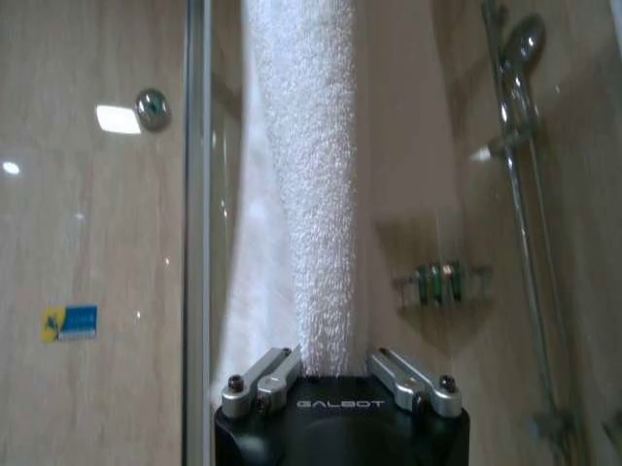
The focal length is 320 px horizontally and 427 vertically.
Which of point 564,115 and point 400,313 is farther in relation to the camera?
point 400,313

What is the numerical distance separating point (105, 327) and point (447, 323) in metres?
1.049

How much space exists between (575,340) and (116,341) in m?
1.129

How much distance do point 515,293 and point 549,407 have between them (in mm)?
229

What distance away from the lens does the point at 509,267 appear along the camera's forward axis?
0.893 metres

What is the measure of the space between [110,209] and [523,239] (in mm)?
1129

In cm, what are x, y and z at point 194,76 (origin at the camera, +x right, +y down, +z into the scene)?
(-22.5, -22.9, 59.8)

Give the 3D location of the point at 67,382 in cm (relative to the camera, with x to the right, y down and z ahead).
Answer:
(-61.6, 27.5, 78.5)

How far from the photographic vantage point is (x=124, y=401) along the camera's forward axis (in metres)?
0.810

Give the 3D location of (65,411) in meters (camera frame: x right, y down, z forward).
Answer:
(-0.613, 0.324, 0.775)

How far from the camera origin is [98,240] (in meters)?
0.850

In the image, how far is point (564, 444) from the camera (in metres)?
0.711

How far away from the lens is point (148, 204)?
896 millimetres

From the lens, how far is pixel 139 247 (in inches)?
34.42

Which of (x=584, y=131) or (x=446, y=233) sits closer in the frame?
(x=584, y=131)

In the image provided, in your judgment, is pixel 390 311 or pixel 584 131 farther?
pixel 390 311

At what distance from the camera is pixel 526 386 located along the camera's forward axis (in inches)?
32.98

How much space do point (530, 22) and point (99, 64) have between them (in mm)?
1179

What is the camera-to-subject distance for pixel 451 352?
1085 millimetres

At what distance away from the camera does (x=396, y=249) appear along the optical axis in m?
1.096

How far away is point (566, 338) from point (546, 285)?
0.320ft
